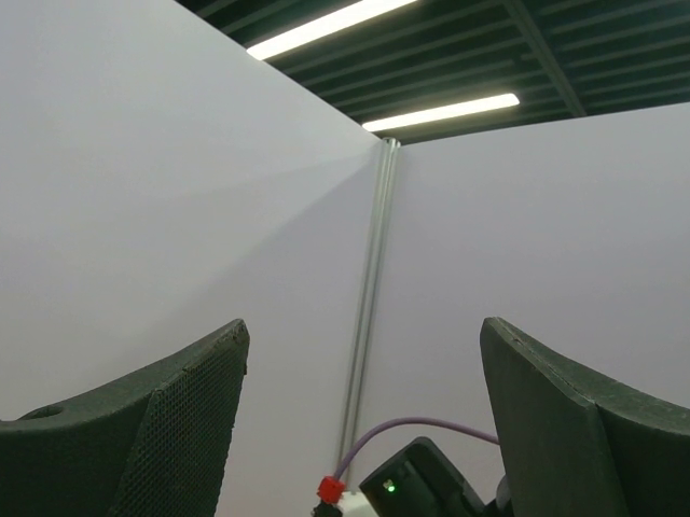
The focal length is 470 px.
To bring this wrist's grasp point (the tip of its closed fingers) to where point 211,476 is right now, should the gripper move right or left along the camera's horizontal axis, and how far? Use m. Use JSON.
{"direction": "left", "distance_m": 0.039}

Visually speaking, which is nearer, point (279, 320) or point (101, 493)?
point (101, 493)

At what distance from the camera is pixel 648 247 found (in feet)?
2.356

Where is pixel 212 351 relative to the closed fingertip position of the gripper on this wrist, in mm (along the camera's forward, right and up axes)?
(-38, -39, -2)

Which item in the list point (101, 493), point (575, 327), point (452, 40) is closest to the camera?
point (101, 493)

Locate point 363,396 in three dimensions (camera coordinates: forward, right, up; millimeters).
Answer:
(989, 41, -295)

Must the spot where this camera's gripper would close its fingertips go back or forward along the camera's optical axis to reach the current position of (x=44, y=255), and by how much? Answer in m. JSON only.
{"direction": "forward", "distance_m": 0.434}

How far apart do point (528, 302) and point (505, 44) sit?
6.805ft

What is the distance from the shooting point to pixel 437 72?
2.800m

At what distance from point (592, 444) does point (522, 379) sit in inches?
1.33

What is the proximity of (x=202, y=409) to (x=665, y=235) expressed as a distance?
2.674 ft

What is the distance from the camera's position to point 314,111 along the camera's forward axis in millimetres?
916

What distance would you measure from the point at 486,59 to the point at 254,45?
4.229 ft

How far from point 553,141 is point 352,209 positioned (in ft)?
1.383

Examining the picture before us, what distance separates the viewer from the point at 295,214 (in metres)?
0.886

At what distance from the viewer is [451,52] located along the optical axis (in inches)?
102.28

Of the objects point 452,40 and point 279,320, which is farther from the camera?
point 452,40

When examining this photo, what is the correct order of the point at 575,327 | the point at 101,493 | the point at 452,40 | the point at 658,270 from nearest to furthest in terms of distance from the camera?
the point at 101,493
the point at 658,270
the point at 575,327
the point at 452,40

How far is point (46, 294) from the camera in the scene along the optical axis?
584 mm

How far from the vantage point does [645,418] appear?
0.066 metres

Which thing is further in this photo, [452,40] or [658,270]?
[452,40]

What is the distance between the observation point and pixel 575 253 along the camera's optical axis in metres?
0.787

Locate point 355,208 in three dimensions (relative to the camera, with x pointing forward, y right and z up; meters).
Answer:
(1.011, 0.023, 0.108)

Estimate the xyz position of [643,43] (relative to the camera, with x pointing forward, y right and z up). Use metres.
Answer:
(2.146, 1.434, 1.035)

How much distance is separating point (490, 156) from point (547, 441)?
0.910 m

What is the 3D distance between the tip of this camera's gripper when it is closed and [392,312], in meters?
0.854

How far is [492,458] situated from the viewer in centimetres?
79.3
